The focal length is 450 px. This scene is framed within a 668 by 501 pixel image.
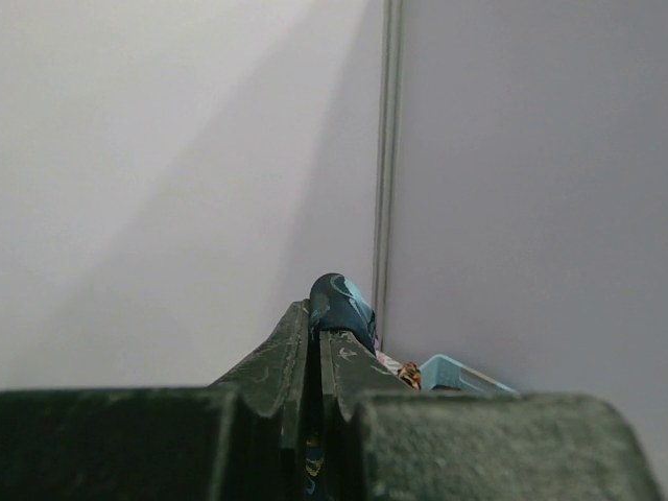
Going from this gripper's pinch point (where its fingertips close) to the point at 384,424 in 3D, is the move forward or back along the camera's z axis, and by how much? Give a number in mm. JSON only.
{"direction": "back", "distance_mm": 116}

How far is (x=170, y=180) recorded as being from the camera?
2.134 ft

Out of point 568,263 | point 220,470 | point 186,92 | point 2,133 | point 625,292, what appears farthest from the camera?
point 568,263

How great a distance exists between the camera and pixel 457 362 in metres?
1.00

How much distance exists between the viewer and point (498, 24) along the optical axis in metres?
0.75

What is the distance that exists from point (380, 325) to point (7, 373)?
2.641 feet

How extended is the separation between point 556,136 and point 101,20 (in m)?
0.68

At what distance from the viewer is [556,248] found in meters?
0.80

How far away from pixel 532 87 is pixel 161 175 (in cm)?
60.8

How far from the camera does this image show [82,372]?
2.108 ft

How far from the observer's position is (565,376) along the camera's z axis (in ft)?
2.80

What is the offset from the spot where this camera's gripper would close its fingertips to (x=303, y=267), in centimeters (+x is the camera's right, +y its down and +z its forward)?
(-5.7, 1.5, 76.5)

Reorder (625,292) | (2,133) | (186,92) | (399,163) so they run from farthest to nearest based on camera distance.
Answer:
(399,163)
(625,292)
(186,92)
(2,133)

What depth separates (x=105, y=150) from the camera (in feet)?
1.88

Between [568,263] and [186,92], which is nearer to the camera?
[186,92]

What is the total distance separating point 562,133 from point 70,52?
71.4 centimetres

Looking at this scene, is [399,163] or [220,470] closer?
[220,470]

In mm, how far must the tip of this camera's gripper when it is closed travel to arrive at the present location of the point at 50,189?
530

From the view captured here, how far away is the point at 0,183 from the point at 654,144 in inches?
33.97

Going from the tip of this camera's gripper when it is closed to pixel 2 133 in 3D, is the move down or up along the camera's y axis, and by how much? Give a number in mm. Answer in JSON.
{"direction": "up", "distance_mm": 152}

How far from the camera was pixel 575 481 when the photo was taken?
0.03 metres

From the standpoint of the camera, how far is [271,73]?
2.363ft

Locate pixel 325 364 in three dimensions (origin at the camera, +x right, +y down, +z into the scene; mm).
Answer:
(-2, 23, 91)

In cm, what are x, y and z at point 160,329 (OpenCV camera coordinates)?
(-28.2, 12.8, 71.6)

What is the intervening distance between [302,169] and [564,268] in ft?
1.64

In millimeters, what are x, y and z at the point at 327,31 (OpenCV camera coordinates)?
(-12, -377, 775)

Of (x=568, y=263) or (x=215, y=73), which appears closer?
(x=215, y=73)
